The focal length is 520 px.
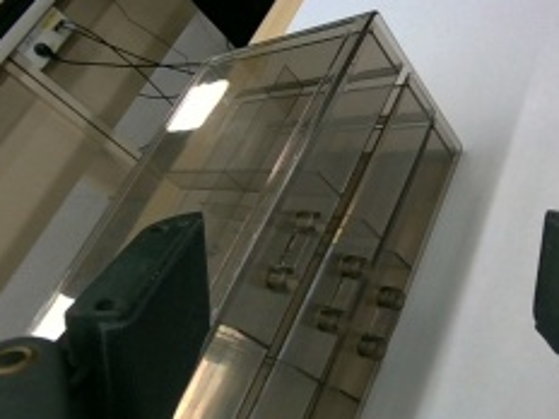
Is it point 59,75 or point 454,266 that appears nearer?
point 454,266

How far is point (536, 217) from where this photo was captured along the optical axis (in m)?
0.242

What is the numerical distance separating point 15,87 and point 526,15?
1.446 metres

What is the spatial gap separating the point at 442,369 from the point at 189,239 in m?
0.178

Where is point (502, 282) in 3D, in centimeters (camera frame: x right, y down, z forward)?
(10.4, 3.4, 23.5)

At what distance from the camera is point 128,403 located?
7.0 cm

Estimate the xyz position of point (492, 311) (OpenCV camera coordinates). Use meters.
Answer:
(0.098, 0.047, 0.230)

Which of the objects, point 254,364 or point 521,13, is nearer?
point 254,364

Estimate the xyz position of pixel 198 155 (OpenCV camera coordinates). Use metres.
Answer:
(-0.046, -0.032, 0.312)

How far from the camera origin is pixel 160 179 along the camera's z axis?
1.005 feet

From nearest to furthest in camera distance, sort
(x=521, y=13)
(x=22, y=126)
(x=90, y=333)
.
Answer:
1. (x=90, y=333)
2. (x=521, y=13)
3. (x=22, y=126)

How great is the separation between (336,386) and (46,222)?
1.526 meters

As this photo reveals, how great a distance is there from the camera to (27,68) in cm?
143.0

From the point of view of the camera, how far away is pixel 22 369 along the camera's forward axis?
0.211 ft

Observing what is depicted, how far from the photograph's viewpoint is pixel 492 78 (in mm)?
312

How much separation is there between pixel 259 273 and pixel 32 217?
1.525 metres

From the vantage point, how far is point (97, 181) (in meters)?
1.667

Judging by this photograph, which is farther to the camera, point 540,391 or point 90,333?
point 540,391

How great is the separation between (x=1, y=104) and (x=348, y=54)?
1.458m

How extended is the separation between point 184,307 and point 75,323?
0.022 m

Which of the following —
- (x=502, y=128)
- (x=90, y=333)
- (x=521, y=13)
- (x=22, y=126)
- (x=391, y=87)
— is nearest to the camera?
(x=90, y=333)

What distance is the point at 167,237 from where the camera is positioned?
92 millimetres

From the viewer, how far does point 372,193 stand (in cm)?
24.1
